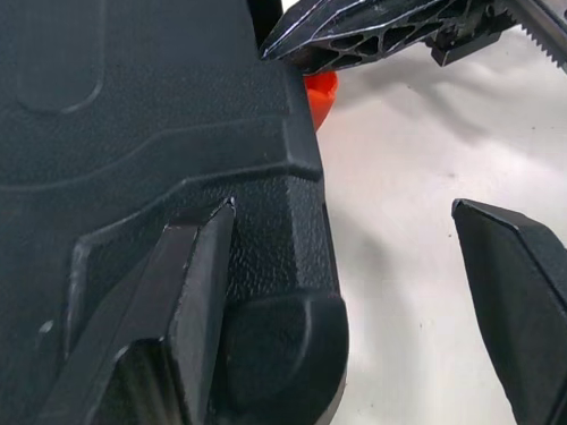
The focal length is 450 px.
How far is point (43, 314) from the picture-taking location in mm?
99

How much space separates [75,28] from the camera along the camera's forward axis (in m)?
0.14

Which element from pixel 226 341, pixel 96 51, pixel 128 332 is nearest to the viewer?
pixel 128 332

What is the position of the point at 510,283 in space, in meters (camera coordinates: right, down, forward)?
(0.040, 0.013, 0.077)

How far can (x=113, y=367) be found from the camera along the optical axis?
5.9 centimetres

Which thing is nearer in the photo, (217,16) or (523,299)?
(523,299)

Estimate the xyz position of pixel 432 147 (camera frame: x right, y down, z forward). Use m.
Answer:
(0.058, -0.025, 0.169)

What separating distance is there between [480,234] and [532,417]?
0.114ft

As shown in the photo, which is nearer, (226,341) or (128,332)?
(128,332)

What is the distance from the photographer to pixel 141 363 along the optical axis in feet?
0.21

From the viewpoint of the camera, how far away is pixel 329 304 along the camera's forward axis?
102 mm

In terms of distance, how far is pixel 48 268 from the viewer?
10.1 centimetres

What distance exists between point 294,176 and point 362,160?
0.188 feet

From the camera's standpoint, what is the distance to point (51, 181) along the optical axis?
11.1cm

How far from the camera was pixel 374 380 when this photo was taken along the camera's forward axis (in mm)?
128

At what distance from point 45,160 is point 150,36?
0.167 feet

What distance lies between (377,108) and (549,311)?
0.13 metres

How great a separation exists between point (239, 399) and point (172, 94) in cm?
8.3

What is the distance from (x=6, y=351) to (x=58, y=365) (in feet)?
0.04

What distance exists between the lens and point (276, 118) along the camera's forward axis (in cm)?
12.4

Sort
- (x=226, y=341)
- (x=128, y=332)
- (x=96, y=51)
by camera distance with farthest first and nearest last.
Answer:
(x=96, y=51)
(x=226, y=341)
(x=128, y=332)

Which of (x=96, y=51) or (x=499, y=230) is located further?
(x=96, y=51)

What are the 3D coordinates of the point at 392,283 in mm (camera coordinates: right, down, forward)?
(35, 23, 142)
